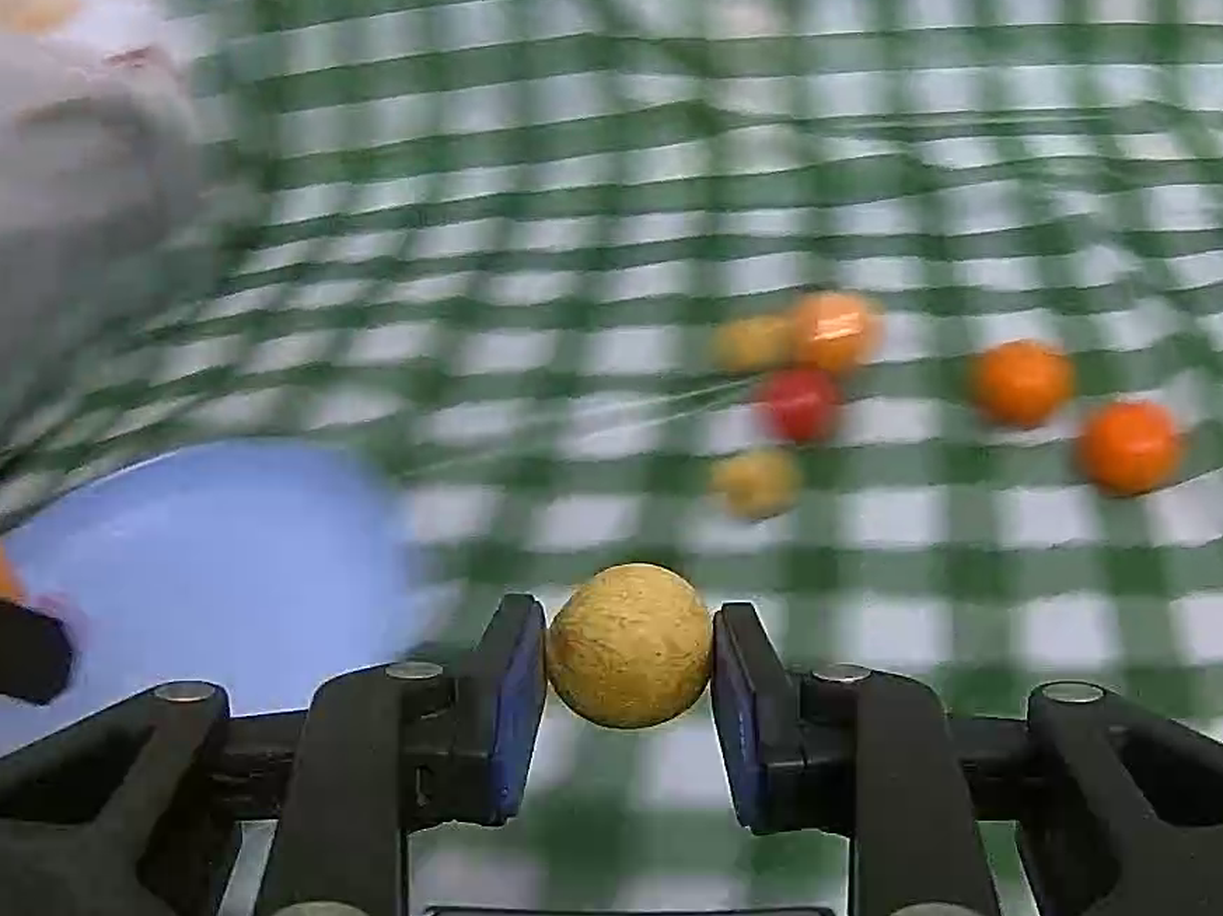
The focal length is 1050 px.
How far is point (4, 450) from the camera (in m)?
0.469
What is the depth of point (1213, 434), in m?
0.385
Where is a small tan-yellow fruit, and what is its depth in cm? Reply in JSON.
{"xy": [626, 644], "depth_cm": 13.2}
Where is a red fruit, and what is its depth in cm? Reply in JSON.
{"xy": [797, 405], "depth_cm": 42.4}
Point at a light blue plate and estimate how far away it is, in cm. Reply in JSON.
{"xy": [254, 569], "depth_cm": 39.0}
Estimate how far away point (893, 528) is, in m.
0.380
